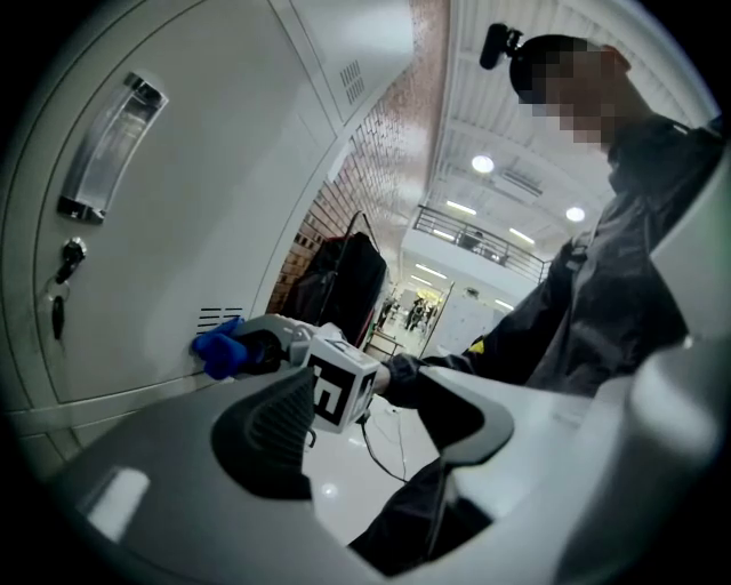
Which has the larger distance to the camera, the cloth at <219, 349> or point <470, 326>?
Point <470, 326> is further away.
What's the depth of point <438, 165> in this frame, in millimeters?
It's 4207 mm away.
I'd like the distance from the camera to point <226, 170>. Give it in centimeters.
Around 12.2 cm.
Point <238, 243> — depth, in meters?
Looks like 0.174 m.
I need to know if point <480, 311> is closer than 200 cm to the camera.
No.
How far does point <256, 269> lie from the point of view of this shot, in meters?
Depth: 0.215 m.
